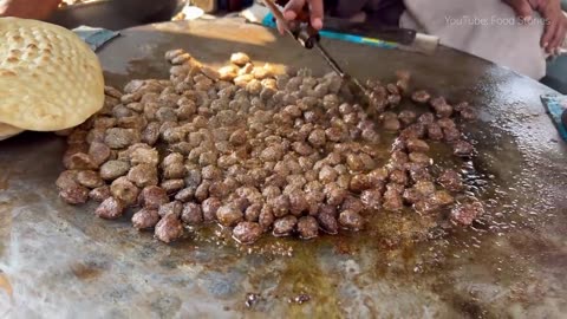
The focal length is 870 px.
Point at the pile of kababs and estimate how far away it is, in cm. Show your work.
Position in the image: (262, 153)
Endpoints: (67, 149), (471, 153)
Span in pixels = sqrt((471 - 67)^2 + (153 - 149)^2) = 404 px
True span ≈ 70.0 cm
Distance = focal length * true span / span in pixels = 870 * 70.0 / 404 = 150.7 cm
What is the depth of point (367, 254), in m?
1.332
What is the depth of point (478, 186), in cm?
148.6
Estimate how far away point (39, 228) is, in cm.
132.2
